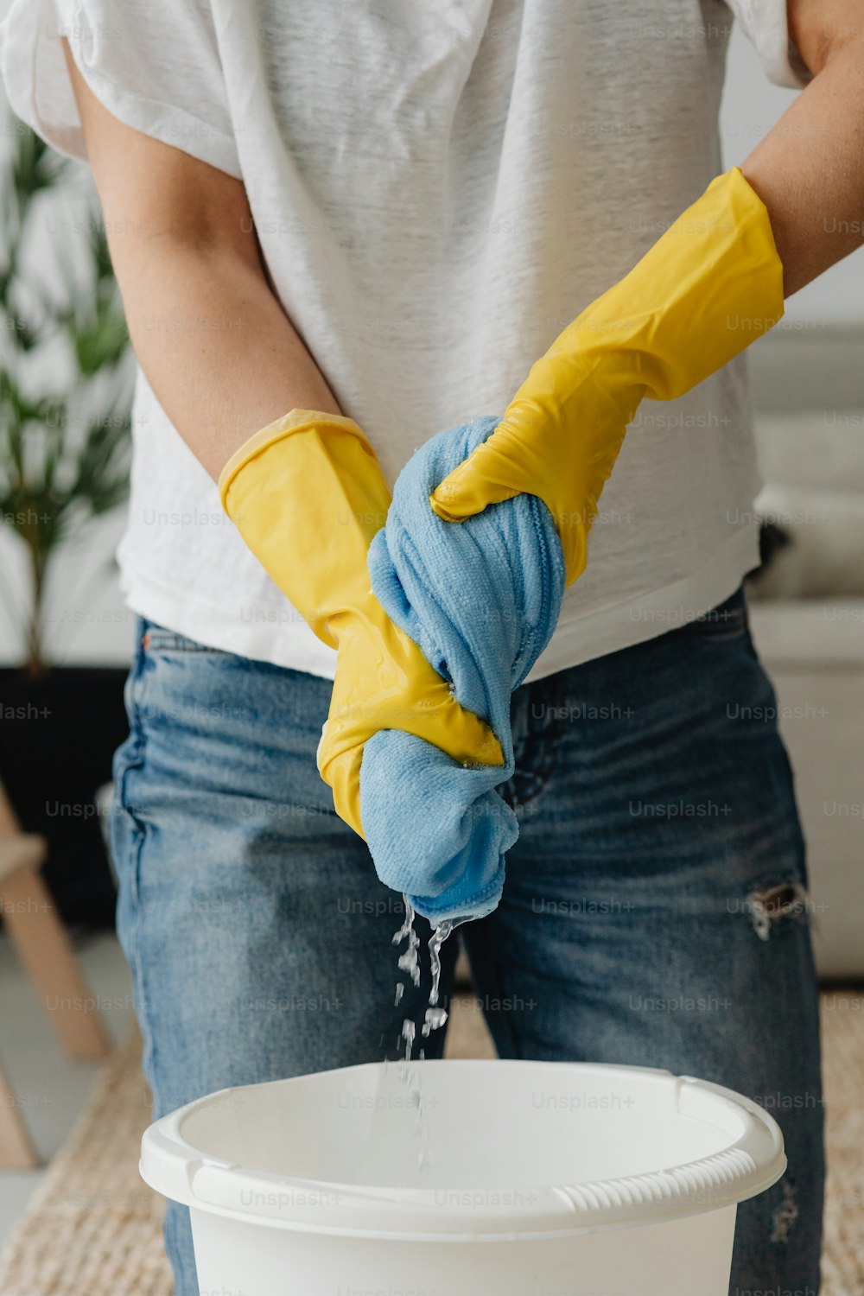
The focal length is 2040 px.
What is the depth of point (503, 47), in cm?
131.2
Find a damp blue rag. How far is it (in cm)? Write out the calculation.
Location: (480, 661)
Endpoints: (434, 922), (477, 420)
Span in the image = √((477 - 434)² + (922 - 420)²) = 504 px
Actual span ≈ 26.8 cm
Distance from the camera = focal length · actual span / span in the image = 2040 · 26.8 / 504 = 108.5 cm
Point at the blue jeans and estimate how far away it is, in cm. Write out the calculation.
Location: (562, 938)
Endpoints: (117, 845), (806, 938)
Span in the image = √((806 - 117)² + (938 - 845)²) = 695 px
Actual span ≈ 44.5 cm
Distance from the camera = focal length · actual span / span in the image = 2040 · 44.5 / 695 = 130.6 cm
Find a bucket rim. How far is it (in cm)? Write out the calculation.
Location: (496, 1208)
Endpoints: (155, 1187), (781, 1161)
Span in the image = √((781 - 155)² + (1187 - 1161)²) = 627 px
Actual span ≈ 30.3 cm
Distance from the camera = focal length · actual span / span in the image = 2040 · 30.3 / 627 = 98.6 cm
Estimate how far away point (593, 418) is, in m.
1.16
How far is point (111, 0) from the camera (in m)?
1.28
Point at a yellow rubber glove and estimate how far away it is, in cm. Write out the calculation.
Location: (328, 585)
Endpoints: (277, 422), (359, 829)
Span in the image = √((359 - 277)² + (829 - 422)²) = 415 px
Actual span ≈ 23.4 cm
Distance from the camera = focal length · actual span / span in the image = 2040 · 23.4 / 415 = 115.0 cm
